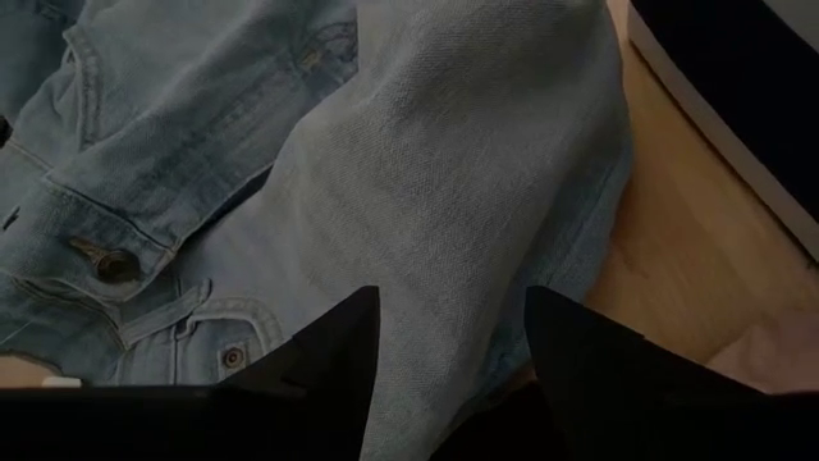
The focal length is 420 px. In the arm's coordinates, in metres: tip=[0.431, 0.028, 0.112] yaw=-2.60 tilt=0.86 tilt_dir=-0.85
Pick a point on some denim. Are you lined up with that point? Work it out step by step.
Denim: at (220, 126)
Going straight down, the gripper lands at: (464, 333)
Offset right in the picture ~ -0.114 m
Offset up in the picture ~ 0.107 m
Picture right, in the arm's axes = (cos(yaw), sin(yaw)) = (cos(-2.60), sin(-2.60)) = (-0.857, -0.516)
Picture up, in the arm's axes = (-sin(yaw), cos(yaw)) = (0.516, -0.857)
Move = offset right * picture right + offset up * picture up = -0.114 * (-0.857, -0.516) + 0.107 * (0.516, -0.857) = (0.153, -0.033) m
New position = tip + move = (0.431, 0.028) + (0.153, -0.033) = (0.584, -0.005) m
Distance to move = sqrt(0.153**2 + (-0.033)**2) = 0.157 m
Lined up (within 0.02 m)? 0.157 >= 0.02, so no
